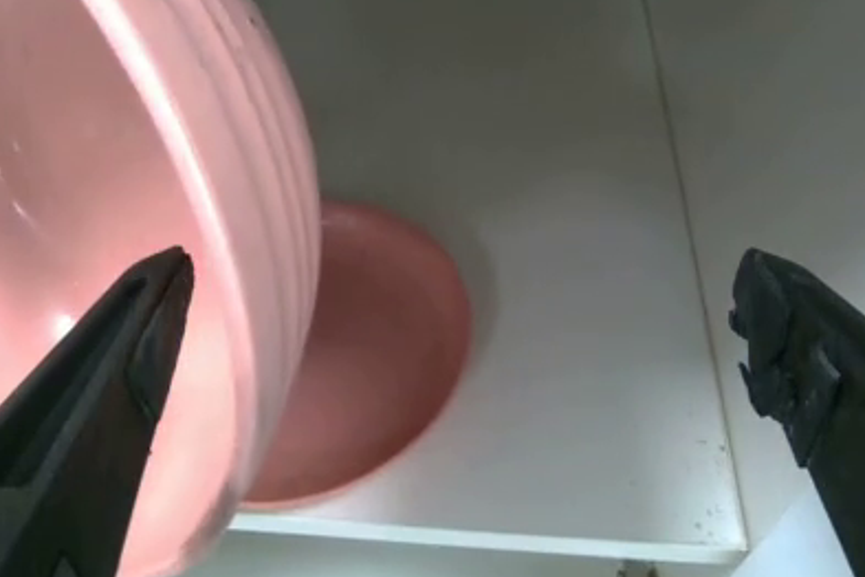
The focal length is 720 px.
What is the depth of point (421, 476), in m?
0.281
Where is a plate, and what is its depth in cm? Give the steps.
Position in the image: (379, 333)
Edge pixels: (340, 491), (411, 222)
Size in the image = √((411 − 340)² + (491 − 222)²) = 278 px
Physical size ≈ 12.2 cm
Depth = focal length × physical size ÷ size in the image = 720 × 12.2 ÷ 278 = 31.6 cm
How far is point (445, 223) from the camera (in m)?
0.356
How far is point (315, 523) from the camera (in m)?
0.276
